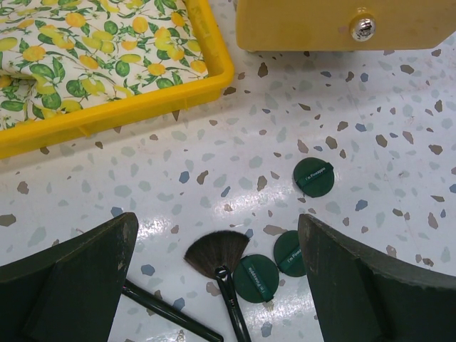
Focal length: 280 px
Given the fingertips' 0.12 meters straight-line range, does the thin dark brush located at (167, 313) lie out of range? yes
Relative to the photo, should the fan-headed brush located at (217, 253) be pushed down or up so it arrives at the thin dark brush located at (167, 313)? down
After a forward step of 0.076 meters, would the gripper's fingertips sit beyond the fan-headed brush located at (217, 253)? yes
